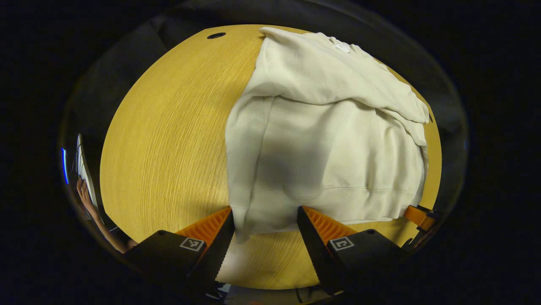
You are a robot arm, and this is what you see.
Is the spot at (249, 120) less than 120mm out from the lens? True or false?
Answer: False
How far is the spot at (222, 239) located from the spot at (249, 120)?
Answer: About 139mm.
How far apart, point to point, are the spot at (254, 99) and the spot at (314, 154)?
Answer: Approximately 100mm.
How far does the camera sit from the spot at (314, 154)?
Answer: Depth: 141mm.
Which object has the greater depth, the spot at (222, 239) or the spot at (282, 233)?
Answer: That would be the spot at (282, 233).
